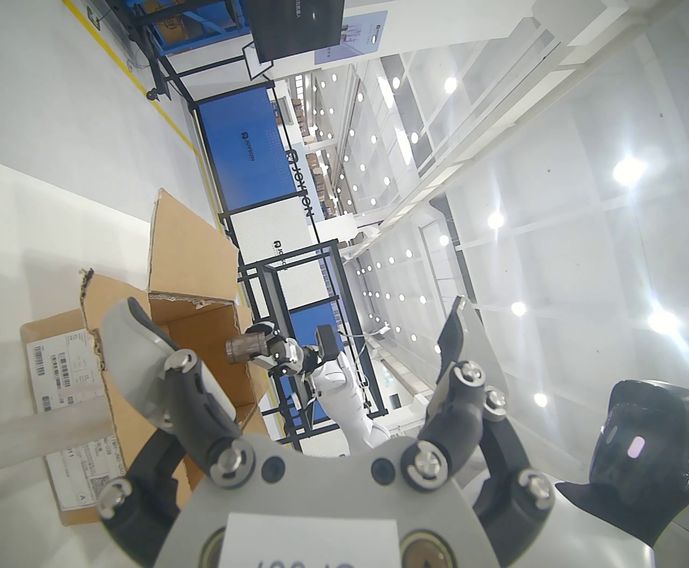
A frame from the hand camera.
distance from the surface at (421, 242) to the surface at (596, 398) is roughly 4.17 m
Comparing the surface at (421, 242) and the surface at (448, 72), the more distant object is the surface at (421, 242).
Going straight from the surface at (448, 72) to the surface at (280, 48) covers 3.34 m.
